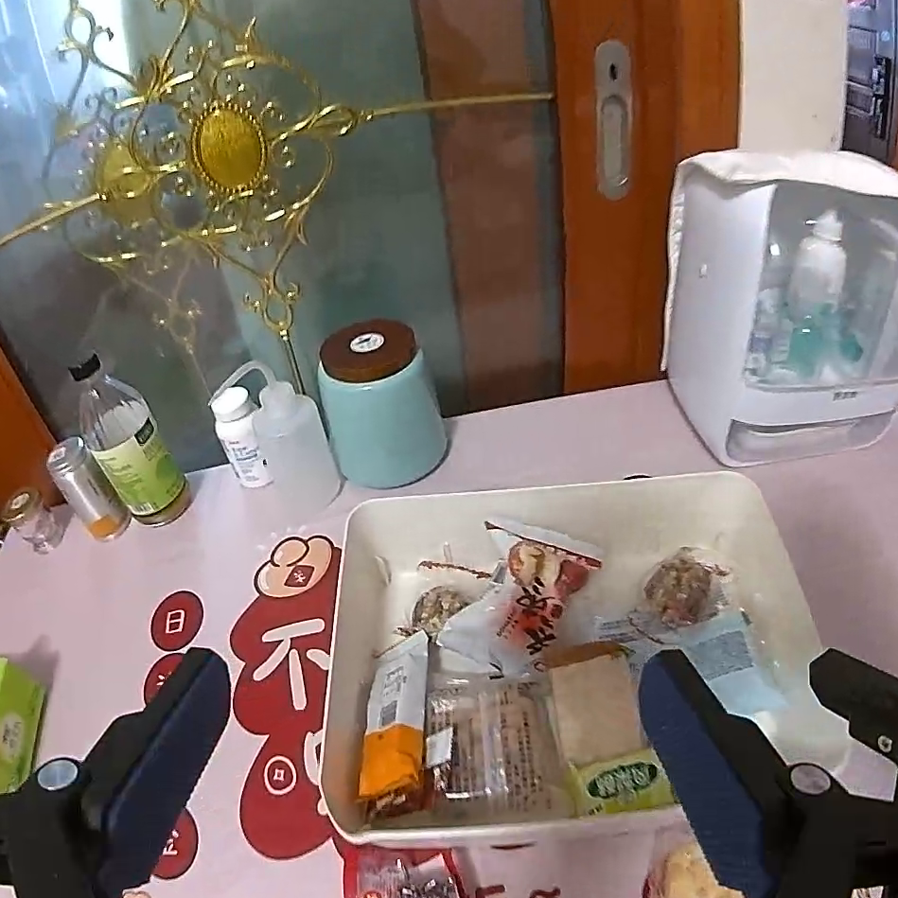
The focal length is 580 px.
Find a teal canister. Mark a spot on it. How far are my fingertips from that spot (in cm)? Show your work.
Where the fingertips would meet: at (425, 652), depth ≈ 13.1 cm
Teal canister: at (386, 426), depth ≈ 51.7 cm
Ahead = object depth − fingertip depth = 51.7 − 13.1 = 38.6 cm
Right of the fingertips ≈ -3.6 cm
Down from the fingertips ≈ -10.2 cm
Straight-line distance = √(ahead² + right² + down²) = √(38.6² + (-3.6)² + (-10.2)²) = 40.1 cm
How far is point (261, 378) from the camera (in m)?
0.592
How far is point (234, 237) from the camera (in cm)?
48.7
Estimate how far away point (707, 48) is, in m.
0.367
